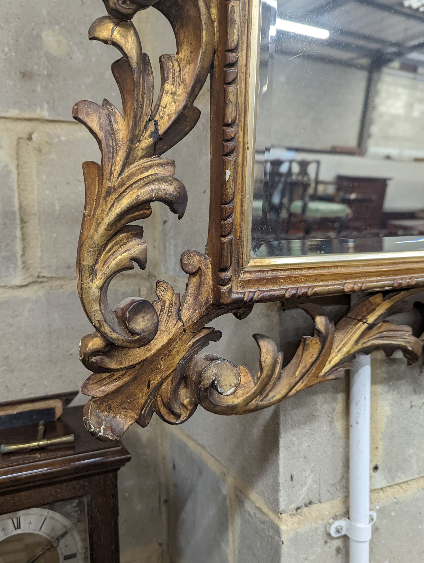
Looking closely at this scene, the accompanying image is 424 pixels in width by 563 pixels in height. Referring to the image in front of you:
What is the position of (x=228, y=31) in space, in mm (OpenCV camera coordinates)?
(13, -203, 376)

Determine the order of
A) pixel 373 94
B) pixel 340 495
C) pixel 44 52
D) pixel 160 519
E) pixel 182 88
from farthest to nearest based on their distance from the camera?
pixel 160 519, pixel 44 52, pixel 340 495, pixel 373 94, pixel 182 88

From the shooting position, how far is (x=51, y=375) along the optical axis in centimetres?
76

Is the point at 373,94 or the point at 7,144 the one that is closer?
the point at 373,94

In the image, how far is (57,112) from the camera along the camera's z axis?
0.72 metres

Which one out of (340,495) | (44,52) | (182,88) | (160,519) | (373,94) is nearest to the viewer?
(182,88)

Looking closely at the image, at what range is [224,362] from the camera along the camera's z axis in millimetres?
418

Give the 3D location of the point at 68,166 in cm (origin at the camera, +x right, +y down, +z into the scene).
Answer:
(-23, -19, 74)

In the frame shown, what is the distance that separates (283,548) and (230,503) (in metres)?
0.12

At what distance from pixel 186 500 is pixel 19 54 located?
78cm

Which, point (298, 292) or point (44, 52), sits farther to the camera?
point (44, 52)

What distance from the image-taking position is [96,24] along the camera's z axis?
14.3 inches

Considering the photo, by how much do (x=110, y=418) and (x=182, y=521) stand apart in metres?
0.53

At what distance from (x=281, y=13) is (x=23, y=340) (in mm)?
596

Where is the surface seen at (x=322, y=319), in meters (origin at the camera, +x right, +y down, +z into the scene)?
(0.12, 0.04, 0.48)

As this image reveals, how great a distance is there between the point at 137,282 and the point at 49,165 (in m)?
0.25

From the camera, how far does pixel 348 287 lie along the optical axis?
0.47 m

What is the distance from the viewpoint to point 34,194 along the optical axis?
720 millimetres

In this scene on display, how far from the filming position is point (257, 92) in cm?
40

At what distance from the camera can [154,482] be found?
0.88 metres

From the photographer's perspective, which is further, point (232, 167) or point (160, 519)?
point (160, 519)

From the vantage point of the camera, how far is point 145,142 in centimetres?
38

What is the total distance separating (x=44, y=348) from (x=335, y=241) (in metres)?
0.52
